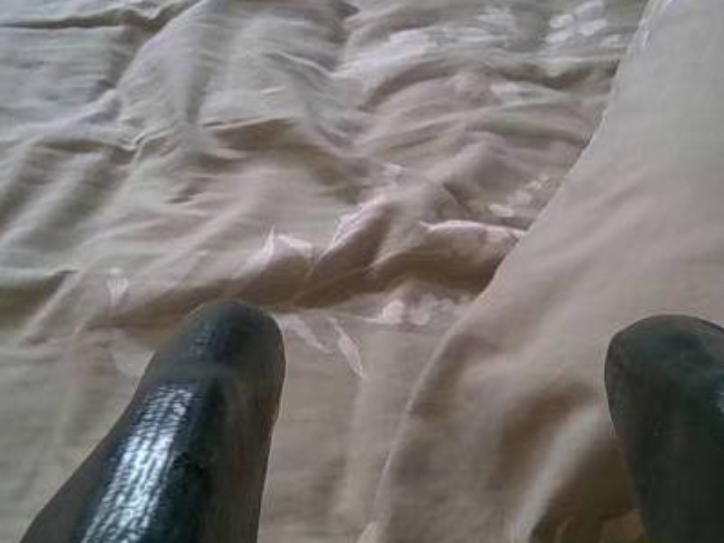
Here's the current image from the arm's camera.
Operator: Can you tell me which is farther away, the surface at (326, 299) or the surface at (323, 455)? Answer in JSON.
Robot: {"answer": "surface at (326, 299)"}
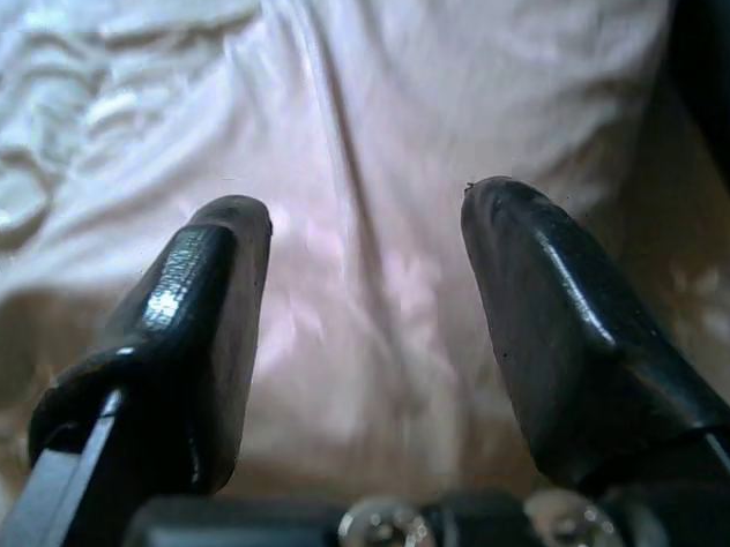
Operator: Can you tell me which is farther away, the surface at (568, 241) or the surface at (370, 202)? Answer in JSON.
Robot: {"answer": "surface at (370, 202)"}
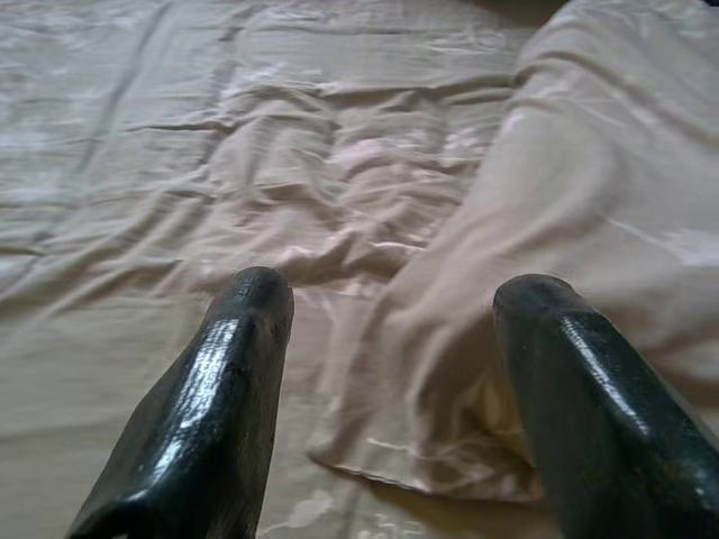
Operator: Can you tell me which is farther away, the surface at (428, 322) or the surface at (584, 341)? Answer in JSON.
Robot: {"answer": "surface at (428, 322)"}
